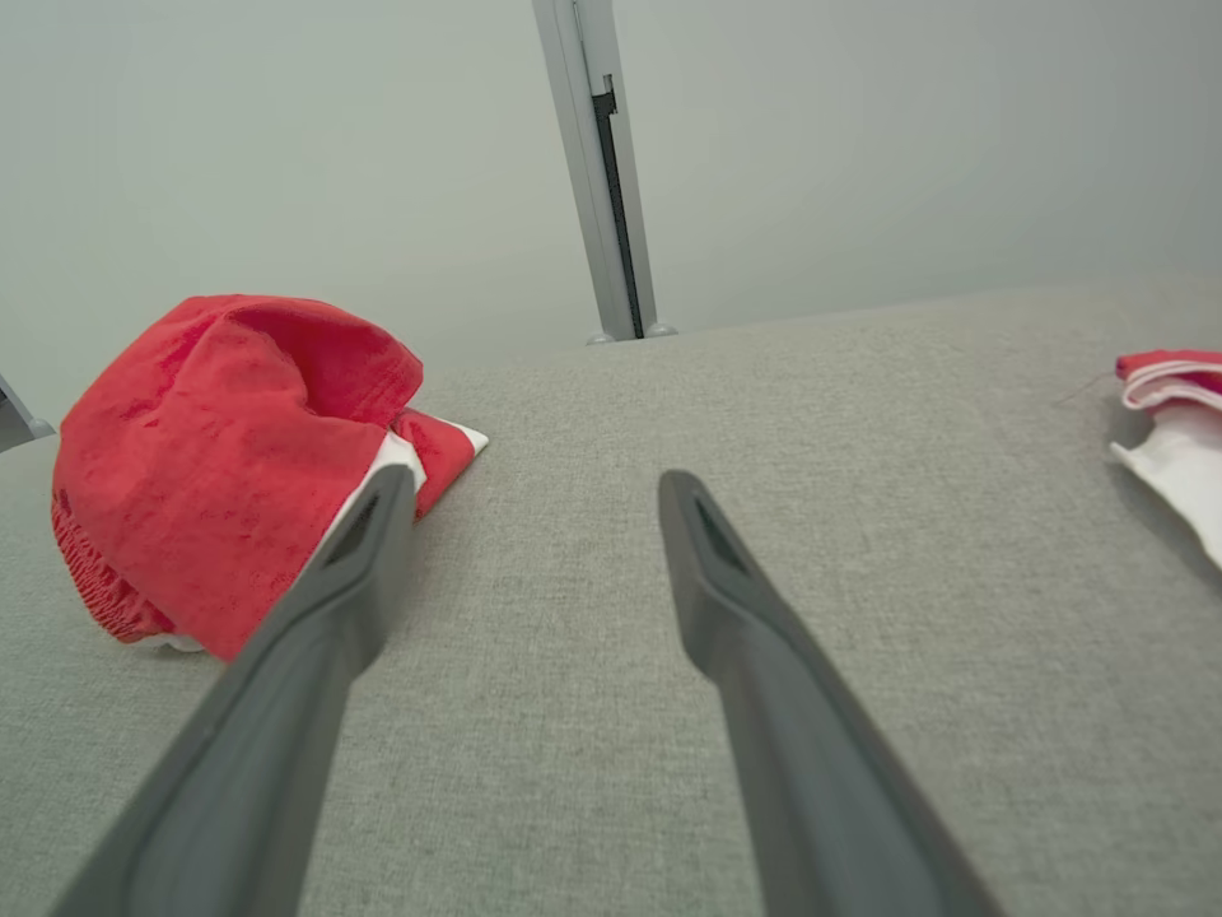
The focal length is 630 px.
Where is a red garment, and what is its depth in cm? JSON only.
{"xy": [225, 428], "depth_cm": 21.4}
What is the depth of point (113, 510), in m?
0.202
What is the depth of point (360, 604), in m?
0.080
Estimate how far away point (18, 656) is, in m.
0.284
